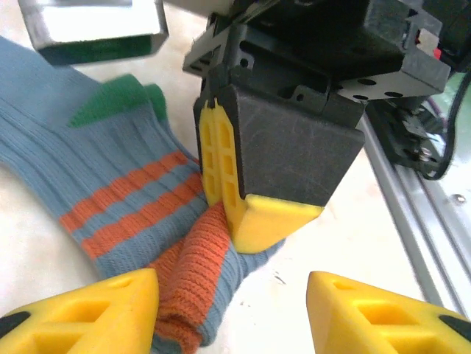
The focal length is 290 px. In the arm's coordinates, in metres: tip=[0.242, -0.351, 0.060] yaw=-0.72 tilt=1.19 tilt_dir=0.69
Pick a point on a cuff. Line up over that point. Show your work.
Cuff: pixel (199, 257)
Spot straight below the gripper: (216, 300)
Gap right in the picture ≈ -0.008 m
Gap up in the picture ≈ 0.015 m
Picture right, in the arm's axes = (cos(yaw), sin(yaw)) = (cos(-0.72), sin(-0.72)) = (0.752, -0.659)
Picture up, in the arm's axes = (-sin(yaw), cos(yaw)) = (0.659, 0.752)
Move = gap right × picture right + gap up × picture up = -0.008 × (0.752, -0.659) + 0.015 × (0.659, 0.752) = (0.004, 0.017) m
New position = tip + move = (0.242, -0.351) + (0.004, 0.017) = (0.246, -0.334) m
Distance to move = √(0.004² + 0.017²) = 0.017 m
Lined up to begin with (within 0.02 m)? 0.017 < 0.02, so yes
